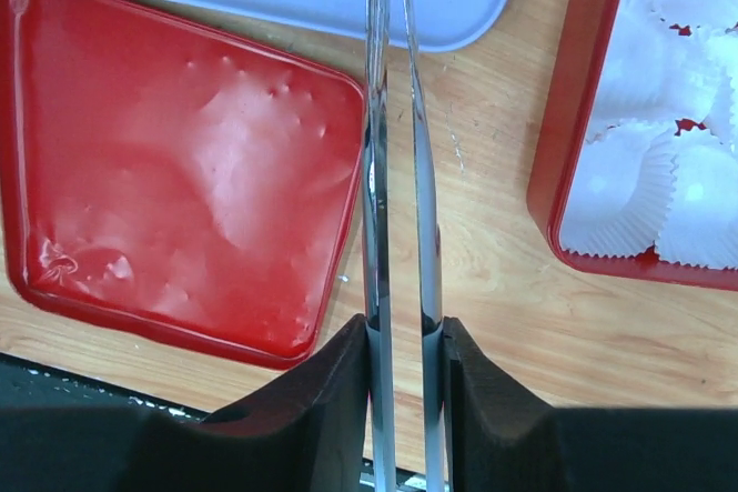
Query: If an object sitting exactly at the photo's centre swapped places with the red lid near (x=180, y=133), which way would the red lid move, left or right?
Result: right
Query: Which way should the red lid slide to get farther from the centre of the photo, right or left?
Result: left
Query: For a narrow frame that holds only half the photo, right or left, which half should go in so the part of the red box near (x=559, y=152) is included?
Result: right
